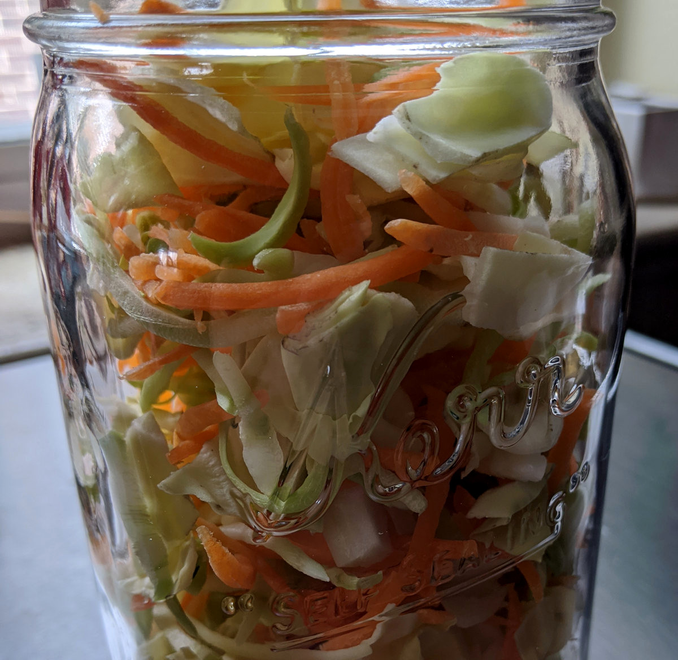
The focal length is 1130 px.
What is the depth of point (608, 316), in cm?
20.6
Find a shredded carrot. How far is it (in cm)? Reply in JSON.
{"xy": [291, 286], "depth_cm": 16.3}
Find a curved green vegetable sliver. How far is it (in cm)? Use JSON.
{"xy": [160, 315], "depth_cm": 16.9}
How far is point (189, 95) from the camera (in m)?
0.173
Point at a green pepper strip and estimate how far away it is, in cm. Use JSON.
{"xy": [280, 214], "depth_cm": 16.4}
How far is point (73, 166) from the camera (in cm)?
19.5
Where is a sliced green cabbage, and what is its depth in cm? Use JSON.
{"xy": [150, 504], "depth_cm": 18.5}
